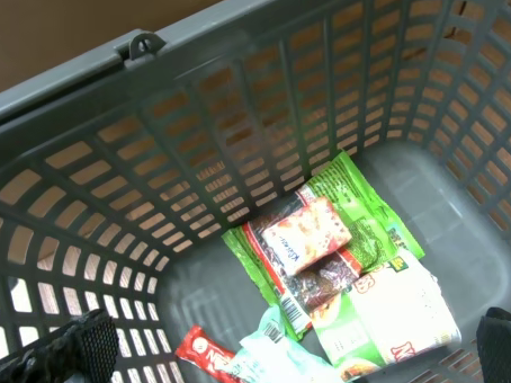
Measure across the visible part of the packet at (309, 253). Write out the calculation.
Physical span ≈ 16.2 cm
Opposite edges: (259, 289), (384, 202)
Span in pixels = √((384 − 259)² + (289 − 202)²) = 152 px
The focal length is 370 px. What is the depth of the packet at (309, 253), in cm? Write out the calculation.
Distance = focal length × physical span ÷ span in pixels = 370 × 16.2 ÷ 152 = 39.4 cm
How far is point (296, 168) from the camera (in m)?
0.39
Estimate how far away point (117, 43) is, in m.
0.20
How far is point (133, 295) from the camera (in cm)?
34.7
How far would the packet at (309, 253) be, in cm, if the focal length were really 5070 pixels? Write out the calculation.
Distance = focal length × physical span ÷ span in pixels = 5070 × 16.2 ÷ 152 = 540.4 cm
